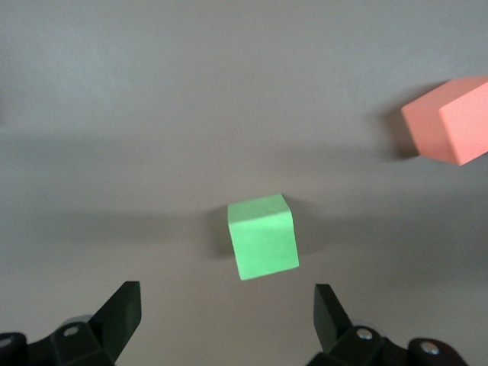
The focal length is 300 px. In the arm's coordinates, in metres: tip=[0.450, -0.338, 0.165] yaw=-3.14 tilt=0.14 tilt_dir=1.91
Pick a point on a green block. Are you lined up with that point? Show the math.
Green block: pixel (263, 237)
Where the gripper would land: (229, 224)
Offset right in the picture ≈ 0.032 m
Offset up in the picture ≈ -0.013 m
Picture right, in the arm's axes = (cos(yaw), sin(yaw)) = (cos(-3.14), sin(-3.14)) = (-1.000, -0.002)
Picture up, in the arm's axes = (-sin(yaw), cos(yaw)) = (0.002, -1.000)
Move = offset right × picture right + offset up × picture up = 0.032 × (-1.000, -0.002) + (-0.013) × (0.002, -1.000) = (-0.032, 0.013) m
Goal = tip + move = (0.450, -0.338) + (-0.032, 0.013) = (0.418, -0.325) m
Distance to move = √((-0.032)² + 0.013²) = 0.035 m
Lined up (within 0.02 m)? 0.035 ≥ 0.02, so no
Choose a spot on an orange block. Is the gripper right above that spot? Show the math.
Orange block: pixel (450, 121)
Where the gripper would land: (229, 224)
Offset right in the picture ≈ 0.192 m
Offset up in the picture ≈ 0.093 m
Picture right, in the arm's axes = (cos(yaw), sin(yaw)) = (cos(-3.14), sin(-3.14)) = (-1.000, -0.002)
Picture up, in the arm's axes = (-sin(yaw), cos(yaw)) = (0.002, -1.000)
Move = offset right × picture right + offset up × picture up = 0.192 × (-1.000, -0.002) + 0.093 × (0.002, -1.000) = (-0.192, -0.093) m
Goal = tip + move = (0.450, -0.338) + (-0.192, -0.093) = (0.258, -0.431) m
Distance to move = √((-0.192)² + (-0.093)²) = 0.213 m
Lined up (within 0.02 m)? 0.213 ≥ 0.02, so no
